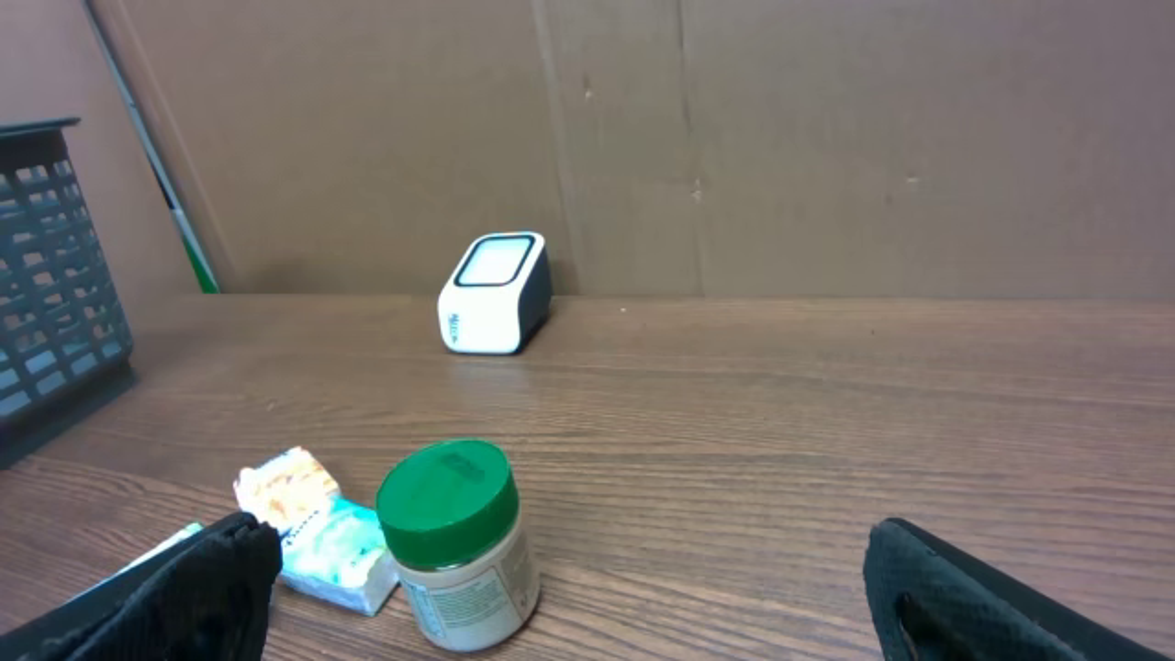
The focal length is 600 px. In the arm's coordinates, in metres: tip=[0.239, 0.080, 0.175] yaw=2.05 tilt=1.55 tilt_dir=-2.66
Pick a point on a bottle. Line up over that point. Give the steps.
Bottle: at (447, 498)
Spot straight below the gripper: below the picture
Error right in the picture ≈ -0.080 m
Error up in the picture ≈ 0.142 m
Picture right, in the arm's axes = (cos(yaw), sin(yaw)) = (cos(2.05), sin(2.05)) = (-0.461, 0.887)
Picture up, in the arm's axes = (-sin(yaw), cos(yaw)) = (-0.887, -0.461)
Move = error right × picture right + error up × picture up = -0.080 × (-0.461, 0.887) + 0.142 × (-0.887, -0.461) = (-0.089, -0.136) m
New position = tip + move = (0.239, 0.080) + (-0.089, -0.136) = (0.150, -0.056) m
Distance to move = √((-0.089)² + (-0.136)²) = 0.163 m
Lined up to begin with (within 0.02 m)? 0.163 ≥ 0.02, so no
